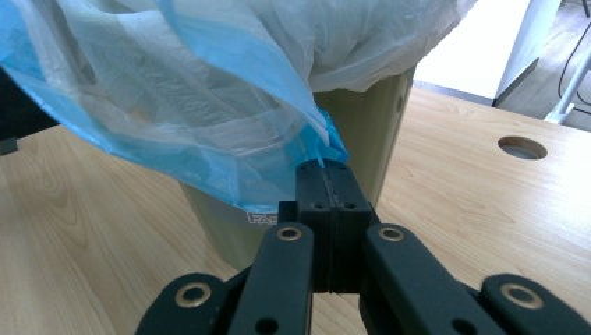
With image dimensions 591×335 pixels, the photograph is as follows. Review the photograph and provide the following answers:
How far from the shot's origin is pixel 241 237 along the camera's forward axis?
0.218 metres

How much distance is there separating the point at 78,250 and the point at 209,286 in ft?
0.970

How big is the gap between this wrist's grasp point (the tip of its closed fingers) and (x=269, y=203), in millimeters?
45

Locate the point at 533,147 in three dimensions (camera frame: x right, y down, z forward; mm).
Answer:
(292, -24, 368)

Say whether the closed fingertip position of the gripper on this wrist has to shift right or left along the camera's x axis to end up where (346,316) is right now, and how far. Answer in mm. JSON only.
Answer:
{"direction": "right", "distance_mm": 29}

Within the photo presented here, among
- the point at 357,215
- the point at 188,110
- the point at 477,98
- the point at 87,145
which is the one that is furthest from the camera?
the point at 477,98

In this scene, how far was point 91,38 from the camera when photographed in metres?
0.101

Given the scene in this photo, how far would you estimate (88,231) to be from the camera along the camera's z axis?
0.301 metres

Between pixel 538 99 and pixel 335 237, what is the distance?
2138 mm

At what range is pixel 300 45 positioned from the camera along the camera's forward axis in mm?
100

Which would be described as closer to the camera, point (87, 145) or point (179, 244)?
point (179, 244)

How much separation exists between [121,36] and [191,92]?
27 mm

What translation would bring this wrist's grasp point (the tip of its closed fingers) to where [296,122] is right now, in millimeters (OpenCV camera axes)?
(-8, -25, 9)

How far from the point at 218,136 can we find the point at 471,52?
181.0cm

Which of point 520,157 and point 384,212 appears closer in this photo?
point 384,212

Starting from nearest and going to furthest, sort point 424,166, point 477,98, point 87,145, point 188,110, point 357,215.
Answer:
1. point 357,215
2. point 188,110
3. point 424,166
4. point 87,145
5. point 477,98

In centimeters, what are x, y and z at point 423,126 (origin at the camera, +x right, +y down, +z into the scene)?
(17.4, -5.5, 41.0)

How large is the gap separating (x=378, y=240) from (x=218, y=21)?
0.080 metres

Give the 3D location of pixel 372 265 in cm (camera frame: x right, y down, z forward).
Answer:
(1.8, 2.2, 6.9)

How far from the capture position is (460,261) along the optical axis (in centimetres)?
24.6

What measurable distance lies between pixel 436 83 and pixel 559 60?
3.555 feet

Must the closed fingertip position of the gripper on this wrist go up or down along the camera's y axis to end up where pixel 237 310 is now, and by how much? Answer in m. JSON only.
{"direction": "down", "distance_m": 0.018}

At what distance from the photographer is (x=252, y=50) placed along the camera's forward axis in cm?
9.6

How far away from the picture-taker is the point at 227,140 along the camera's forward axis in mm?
130

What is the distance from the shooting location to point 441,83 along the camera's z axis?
68.37 inches

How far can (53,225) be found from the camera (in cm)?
31.0

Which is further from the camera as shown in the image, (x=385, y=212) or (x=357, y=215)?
(x=385, y=212)
